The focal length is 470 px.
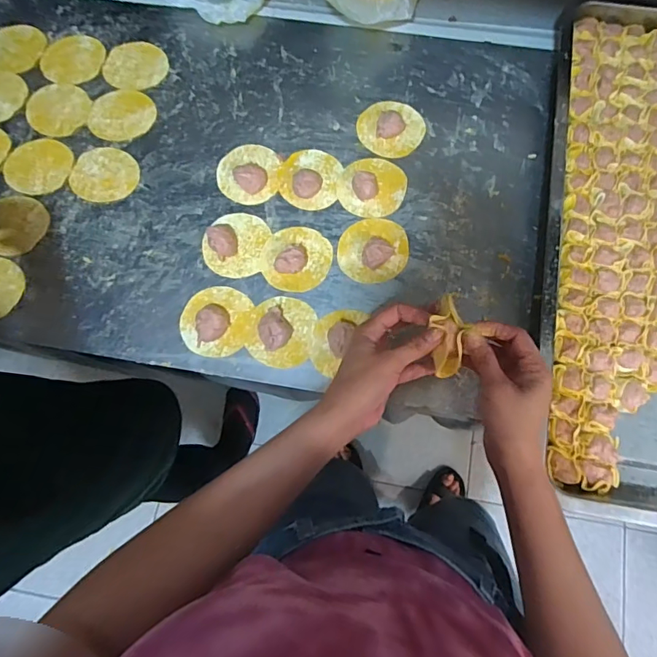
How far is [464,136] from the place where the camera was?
547mm

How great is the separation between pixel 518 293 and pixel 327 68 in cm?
38.0

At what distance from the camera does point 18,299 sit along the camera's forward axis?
587 mm

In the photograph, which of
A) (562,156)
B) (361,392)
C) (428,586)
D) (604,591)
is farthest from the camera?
(604,591)

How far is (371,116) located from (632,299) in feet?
1.22

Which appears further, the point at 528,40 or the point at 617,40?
the point at 528,40

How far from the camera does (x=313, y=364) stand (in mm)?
524

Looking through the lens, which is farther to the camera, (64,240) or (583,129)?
(64,240)

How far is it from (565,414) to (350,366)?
22.4 centimetres

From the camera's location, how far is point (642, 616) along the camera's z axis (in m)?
1.11

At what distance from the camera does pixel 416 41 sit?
0.58m

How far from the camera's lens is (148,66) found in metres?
0.62

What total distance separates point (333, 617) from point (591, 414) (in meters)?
0.33

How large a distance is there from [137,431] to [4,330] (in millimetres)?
219

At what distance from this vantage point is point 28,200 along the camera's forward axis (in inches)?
23.75

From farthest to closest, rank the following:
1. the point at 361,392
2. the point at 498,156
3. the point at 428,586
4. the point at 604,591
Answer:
the point at 604,591
the point at 498,156
the point at 361,392
the point at 428,586

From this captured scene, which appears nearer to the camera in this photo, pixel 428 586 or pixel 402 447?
pixel 428 586

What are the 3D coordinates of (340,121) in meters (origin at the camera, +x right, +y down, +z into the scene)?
(0.017, -0.265, 0.572)

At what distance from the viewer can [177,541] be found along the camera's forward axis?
34.6 centimetres

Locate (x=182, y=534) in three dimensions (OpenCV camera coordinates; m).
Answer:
(-0.095, 0.135, 0.348)

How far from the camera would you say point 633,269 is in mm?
464

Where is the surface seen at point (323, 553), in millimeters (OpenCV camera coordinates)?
(0, 161, 367)

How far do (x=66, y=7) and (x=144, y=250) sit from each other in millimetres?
381
